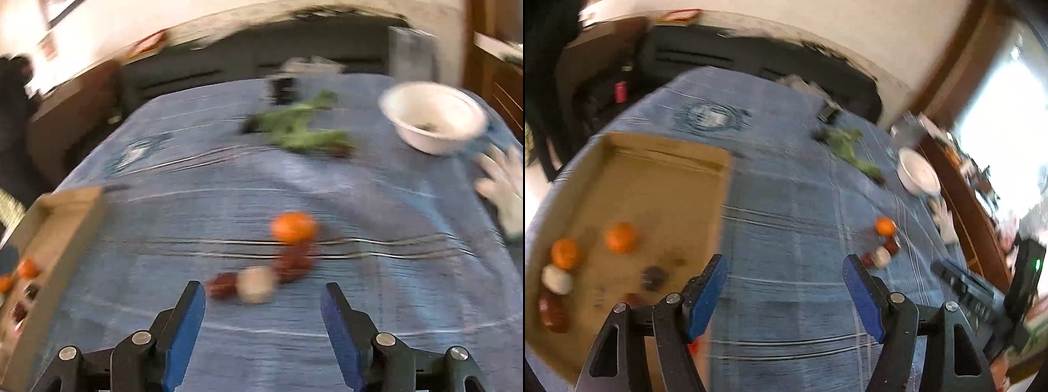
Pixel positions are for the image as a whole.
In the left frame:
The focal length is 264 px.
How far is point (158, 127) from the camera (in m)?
0.526
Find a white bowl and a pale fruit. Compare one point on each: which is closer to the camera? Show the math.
White bowl: pixel (432, 122), depth ~ 32.5 cm
Pale fruit: pixel (255, 283), depth ~ 20.7 cm
Depths: 20.7 < 32.5
Answer: pale fruit
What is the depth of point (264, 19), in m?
1.173
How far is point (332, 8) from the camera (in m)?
1.037
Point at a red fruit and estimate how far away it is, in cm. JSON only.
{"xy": [294, 259], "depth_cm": 21.4}
